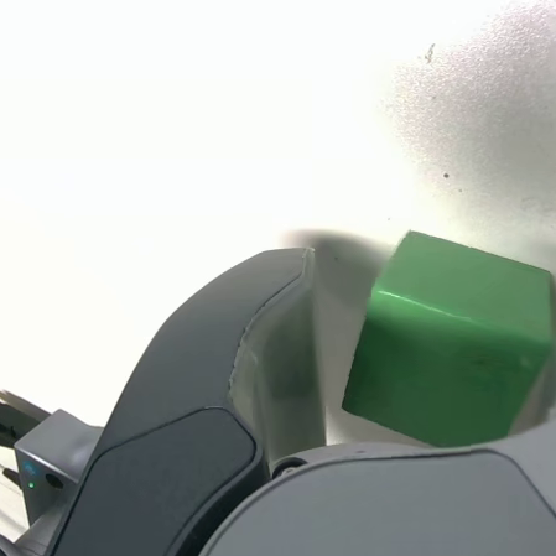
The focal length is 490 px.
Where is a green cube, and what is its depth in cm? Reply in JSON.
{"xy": [448, 339], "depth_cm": 10.9}
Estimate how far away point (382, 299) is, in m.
0.11
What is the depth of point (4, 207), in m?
0.21
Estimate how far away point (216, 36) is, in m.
0.14
